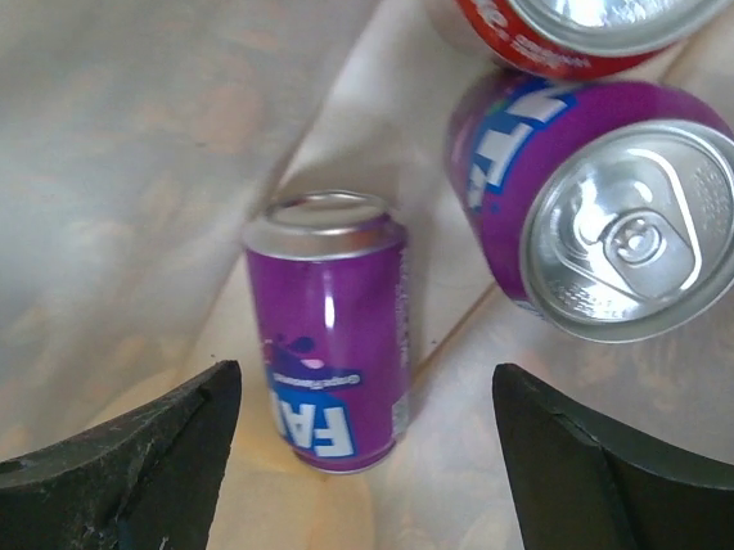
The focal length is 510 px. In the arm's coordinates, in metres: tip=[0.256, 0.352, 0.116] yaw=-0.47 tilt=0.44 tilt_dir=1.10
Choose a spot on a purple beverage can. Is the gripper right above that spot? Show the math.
Purple beverage can: at (327, 255)
Spot straight below the gripper: (369, 307)
Offset right in the picture ~ -0.014 m
Offset up in the picture ~ 0.022 m
Picture right, in the arm's axes = (cos(yaw), sin(yaw)) = (cos(-0.47), sin(-0.47)) = (0.892, -0.453)
Picture up, in the arm's axes = (-sin(yaw), cos(yaw)) = (0.453, 0.892)
Move = offset right * picture right + offset up * picture up = -0.014 * (0.892, -0.453) + 0.022 * (0.453, 0.892) = (-0.003, 0.026) m
New position = tip + move = (0.256, 0.352) + (-0.003, 0.026) = (0.253, 0.378) m
Distance to move = sqrt((-0.003)**2 + 0.026**2) = 0.026 m
Lined up (within 0.02 m)? 0.026 >= 0.02, so no
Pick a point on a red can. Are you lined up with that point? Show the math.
Red can: at (579, 34)
Spot straight below the gripper: (369, 307)
Offset right in the picture ~ 0.041 m
Offset up in the picture ~ 0.088 m
Picture right, in the arm's axes = (cos(yaw), sin(yaw)) = (cos(-0.47), sin(-0.47)) = (0.892, -0.453)
Picture up, in the arm's axes = (-sin(yaw), cos(yaw)) = (0.453, 0.892)
Move = offset right * picture right + offset up * picture up = 0.041 * (0.892, -0.453) + 0.088 * (0.453, 0.892) = (0.076, 0.060) m
New position = tip + move = (0.256, 0.352) + (0.076, 0.060) = (0.332, 0.412) m
Distance to move = sqrt(0.076**2 + 0.060**2) = 0.097 m
Lined up (within 0.02 m)? 0.097 >= 0.02, so no
